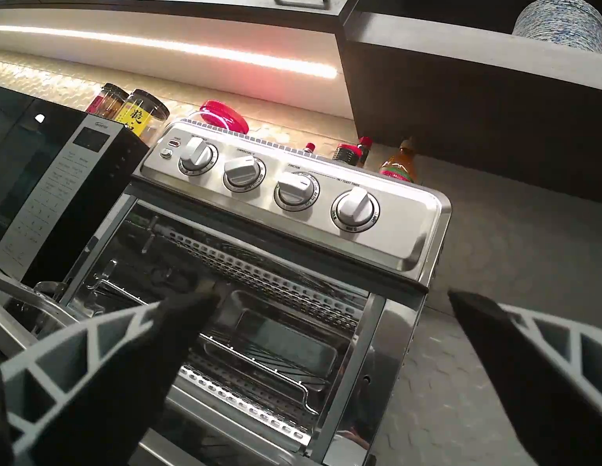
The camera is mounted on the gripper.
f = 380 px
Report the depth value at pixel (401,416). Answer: Looks like 641 millimetres.
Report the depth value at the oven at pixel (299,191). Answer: Looks like 402 millimetres.
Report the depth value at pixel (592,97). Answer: Looks like 468 millimetres.
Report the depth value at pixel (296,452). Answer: Looks like 322 millimetres.
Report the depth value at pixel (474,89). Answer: Looks like 569 millimetres.
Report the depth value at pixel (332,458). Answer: Looks like 326 millimetres.
